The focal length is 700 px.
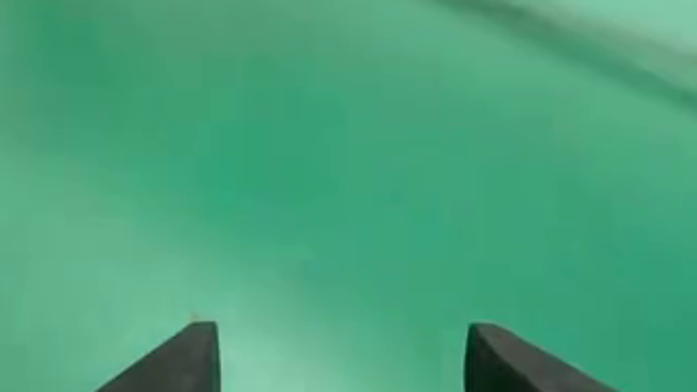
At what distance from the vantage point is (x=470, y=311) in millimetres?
238

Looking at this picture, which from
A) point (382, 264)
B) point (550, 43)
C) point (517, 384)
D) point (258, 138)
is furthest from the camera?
point (550, 43)

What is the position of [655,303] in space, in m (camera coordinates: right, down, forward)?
(0.103, 0.037, 0.244)

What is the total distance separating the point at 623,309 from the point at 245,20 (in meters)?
0.191

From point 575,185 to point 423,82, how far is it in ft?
0.237

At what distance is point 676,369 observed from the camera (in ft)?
0.760

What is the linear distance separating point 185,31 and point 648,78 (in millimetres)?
194

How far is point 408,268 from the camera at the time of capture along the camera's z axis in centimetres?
24.6

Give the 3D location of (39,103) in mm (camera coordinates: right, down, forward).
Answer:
(-127, -38, 277)

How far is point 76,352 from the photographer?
8.73 inches

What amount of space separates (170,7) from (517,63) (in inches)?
5.99

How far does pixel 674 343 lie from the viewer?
236 millimetres

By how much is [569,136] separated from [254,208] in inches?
4.93

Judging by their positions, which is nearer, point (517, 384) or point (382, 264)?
point (517, 384)

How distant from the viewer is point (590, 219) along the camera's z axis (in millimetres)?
260

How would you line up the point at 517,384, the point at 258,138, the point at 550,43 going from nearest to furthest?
the point at 517,384 → the point at 258,138 → the point at 550,43

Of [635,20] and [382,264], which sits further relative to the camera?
[635,20]

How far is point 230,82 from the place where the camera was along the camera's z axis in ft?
0.942

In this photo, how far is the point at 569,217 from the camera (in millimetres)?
260

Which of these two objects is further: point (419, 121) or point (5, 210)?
point (419, 121)

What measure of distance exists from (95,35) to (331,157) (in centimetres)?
12.1

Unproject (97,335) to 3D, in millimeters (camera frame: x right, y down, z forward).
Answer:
(-85, 47, 226)

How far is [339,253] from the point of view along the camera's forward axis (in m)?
0.247
